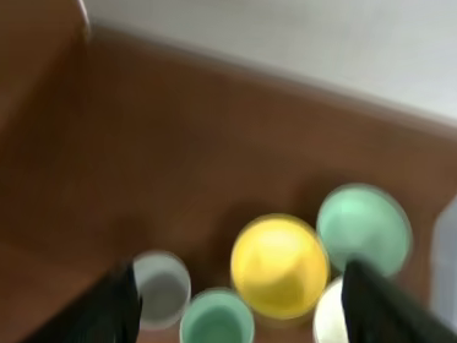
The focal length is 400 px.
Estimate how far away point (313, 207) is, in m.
0.584
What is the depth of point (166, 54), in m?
0.735
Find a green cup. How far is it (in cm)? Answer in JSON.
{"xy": [217, 321], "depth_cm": 46.3}
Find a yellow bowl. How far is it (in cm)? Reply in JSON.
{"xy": [281, 259], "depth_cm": 53.9}
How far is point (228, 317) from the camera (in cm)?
46.2
